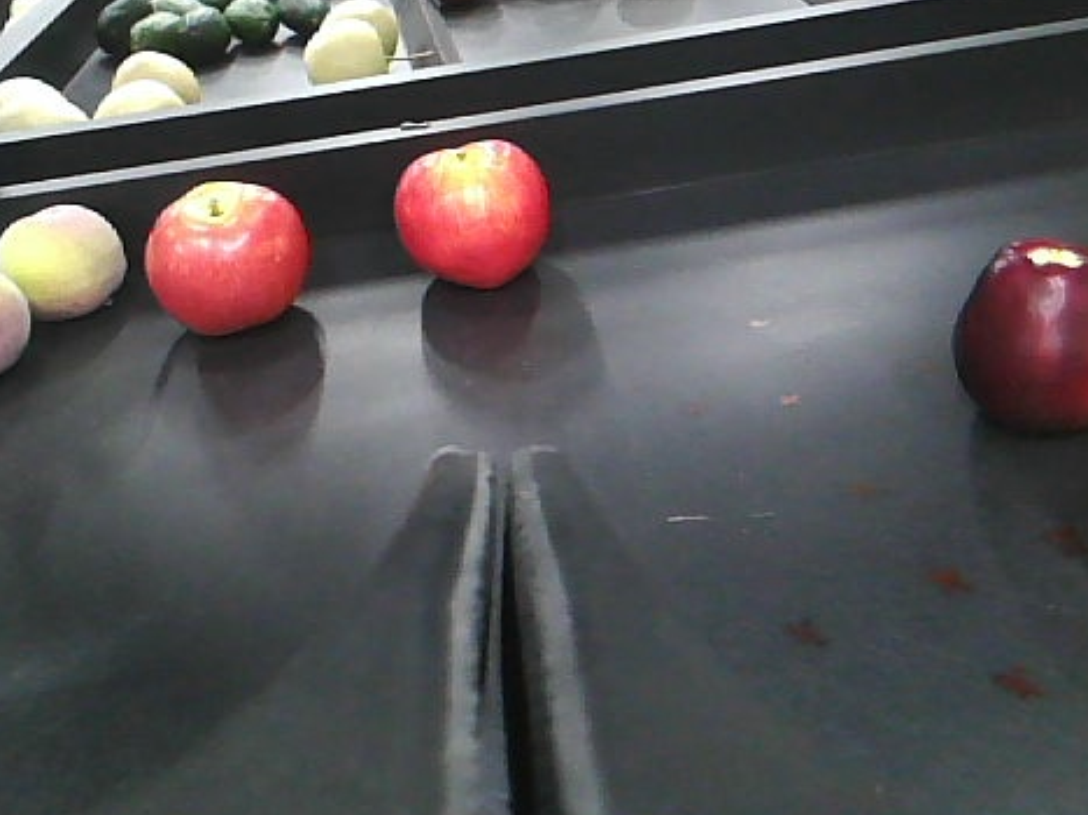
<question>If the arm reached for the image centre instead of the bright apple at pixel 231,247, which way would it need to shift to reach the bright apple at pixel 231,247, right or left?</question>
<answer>Left.</answer>
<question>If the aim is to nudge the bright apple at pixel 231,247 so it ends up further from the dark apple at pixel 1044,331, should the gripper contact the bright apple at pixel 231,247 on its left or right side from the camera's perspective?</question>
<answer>Right.</answer>
